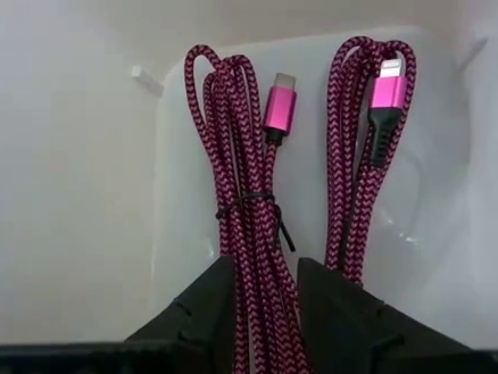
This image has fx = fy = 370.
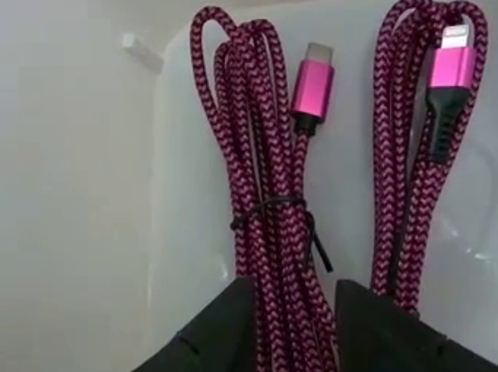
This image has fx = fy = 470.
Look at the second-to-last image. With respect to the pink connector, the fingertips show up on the left side of the frame.
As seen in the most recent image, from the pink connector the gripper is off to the left.
